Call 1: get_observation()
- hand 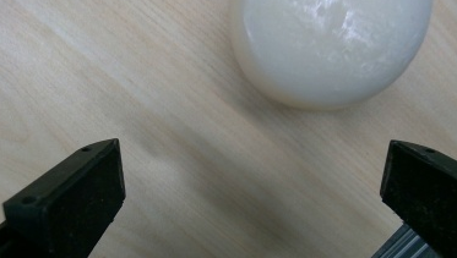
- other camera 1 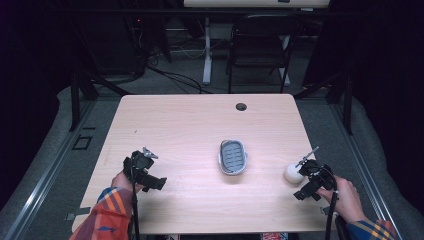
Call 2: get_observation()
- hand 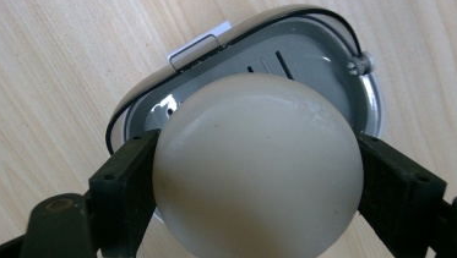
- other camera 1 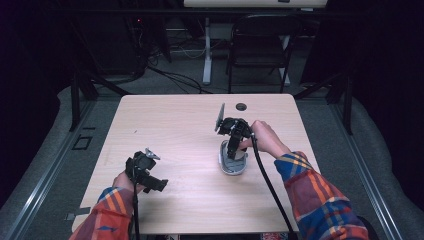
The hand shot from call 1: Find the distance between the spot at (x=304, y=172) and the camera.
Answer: 0.129 meters
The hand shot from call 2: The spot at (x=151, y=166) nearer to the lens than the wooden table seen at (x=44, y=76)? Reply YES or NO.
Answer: YES
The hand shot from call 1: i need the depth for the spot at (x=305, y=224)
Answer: 0.134 meters
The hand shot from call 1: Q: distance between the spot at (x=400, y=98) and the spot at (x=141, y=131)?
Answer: 0.122 meters
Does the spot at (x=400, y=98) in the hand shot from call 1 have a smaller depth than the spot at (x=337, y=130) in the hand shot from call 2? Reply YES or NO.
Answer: NO
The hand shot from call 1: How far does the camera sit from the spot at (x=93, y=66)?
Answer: 0.121 meters
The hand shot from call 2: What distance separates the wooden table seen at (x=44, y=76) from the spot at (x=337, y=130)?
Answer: 0.183 meters
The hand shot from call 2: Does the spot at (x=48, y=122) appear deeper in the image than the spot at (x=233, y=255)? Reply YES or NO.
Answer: YES
